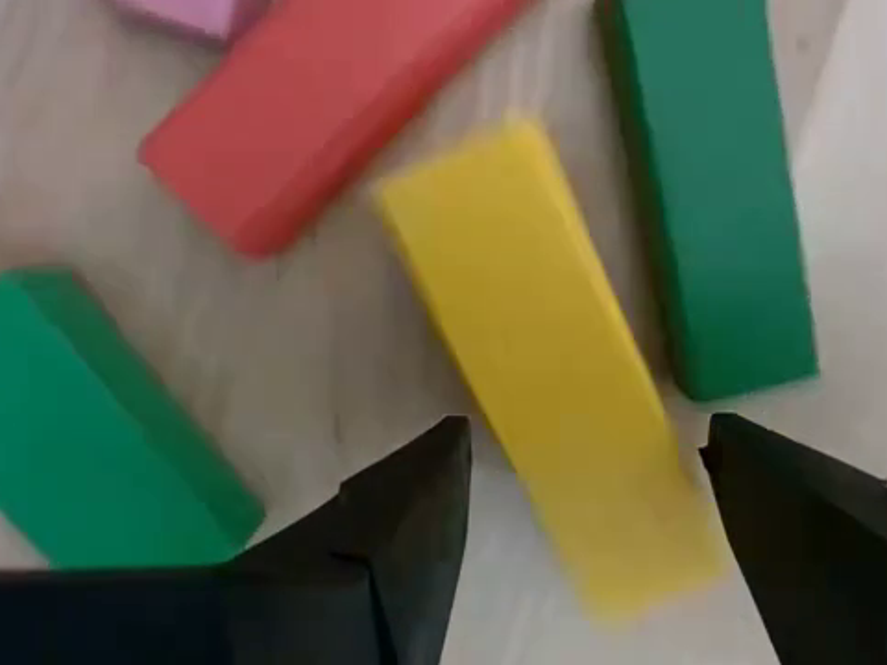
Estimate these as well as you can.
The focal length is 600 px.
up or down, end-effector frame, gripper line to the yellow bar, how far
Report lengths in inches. Moving 0.8 inches up aligns it.
